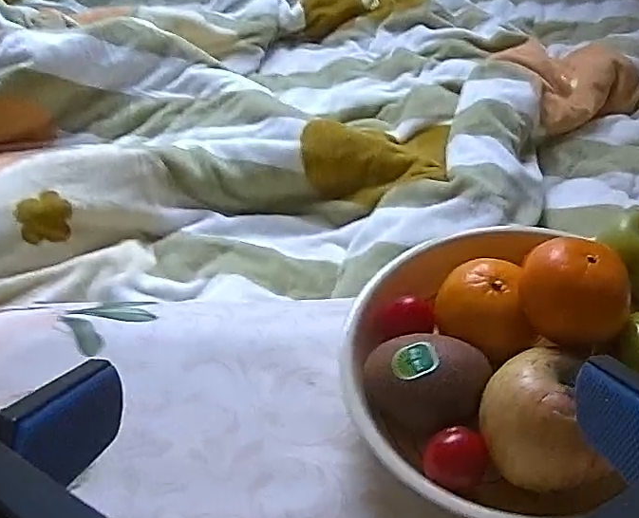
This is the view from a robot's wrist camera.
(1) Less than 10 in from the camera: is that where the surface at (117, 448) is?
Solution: no
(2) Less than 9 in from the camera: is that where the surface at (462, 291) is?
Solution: no
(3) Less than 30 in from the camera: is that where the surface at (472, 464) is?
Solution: yes
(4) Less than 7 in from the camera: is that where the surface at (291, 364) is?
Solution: no
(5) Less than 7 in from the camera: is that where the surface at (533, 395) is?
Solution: no
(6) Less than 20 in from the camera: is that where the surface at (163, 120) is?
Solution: no
